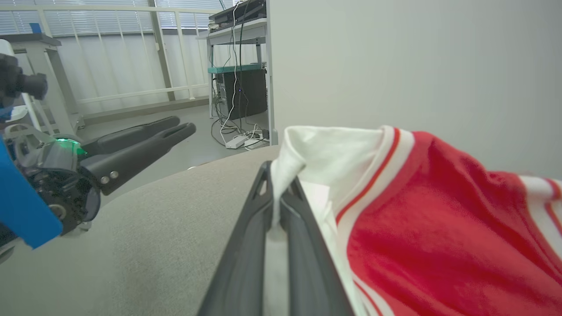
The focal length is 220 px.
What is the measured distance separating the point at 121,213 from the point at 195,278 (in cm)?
20.3

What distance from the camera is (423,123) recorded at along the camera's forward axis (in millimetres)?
588

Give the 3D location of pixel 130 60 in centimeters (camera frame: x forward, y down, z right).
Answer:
(224.8, -101.7, -160.0)

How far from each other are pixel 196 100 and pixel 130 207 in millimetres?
2572

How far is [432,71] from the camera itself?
54.0 cm

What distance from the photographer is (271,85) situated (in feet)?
3.48

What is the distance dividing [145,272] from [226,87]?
2111 mm

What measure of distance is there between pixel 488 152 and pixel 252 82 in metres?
1.94

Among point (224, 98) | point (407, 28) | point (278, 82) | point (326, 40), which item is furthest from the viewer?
point (224, 98)

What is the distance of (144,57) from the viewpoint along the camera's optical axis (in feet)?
7.55

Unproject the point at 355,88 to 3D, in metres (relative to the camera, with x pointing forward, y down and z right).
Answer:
(0.723, -0.228, 0.254)

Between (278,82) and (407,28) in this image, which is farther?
(278,82)

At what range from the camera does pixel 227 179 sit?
44.1cm

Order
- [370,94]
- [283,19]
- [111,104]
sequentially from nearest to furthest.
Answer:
[370,94]
[283,19]
[111,104]

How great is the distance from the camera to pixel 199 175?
0.46 m

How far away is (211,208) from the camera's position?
0.35m

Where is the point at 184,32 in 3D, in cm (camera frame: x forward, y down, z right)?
(240.1, -139.7, -107.9)

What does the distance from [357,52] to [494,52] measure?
1.123 ft

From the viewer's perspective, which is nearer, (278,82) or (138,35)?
(278,82)

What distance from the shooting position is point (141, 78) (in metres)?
2.37

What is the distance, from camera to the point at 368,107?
0.70 metres

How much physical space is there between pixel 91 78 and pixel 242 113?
161.0cm

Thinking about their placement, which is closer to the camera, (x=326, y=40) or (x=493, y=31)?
(x=493, y=31)
